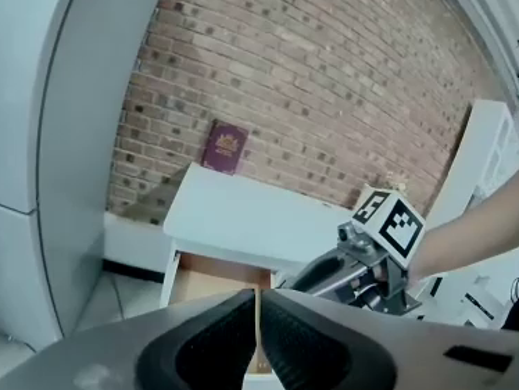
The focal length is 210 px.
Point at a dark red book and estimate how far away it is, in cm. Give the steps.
Position in the image: (225, 143)
Edge pixels: (207, 142), (240, 153)
Span in the image = sqrt((240 - 207)^2 + (153 - 142)^2) = 35 px
Real span ≈ 15.2 cm
Distance from the camera = focal length * real span / span in the image = 210 * 15.2 / 35 = 91.2 cm
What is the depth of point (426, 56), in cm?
96.5
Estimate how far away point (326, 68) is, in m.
0.904
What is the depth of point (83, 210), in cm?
63.0
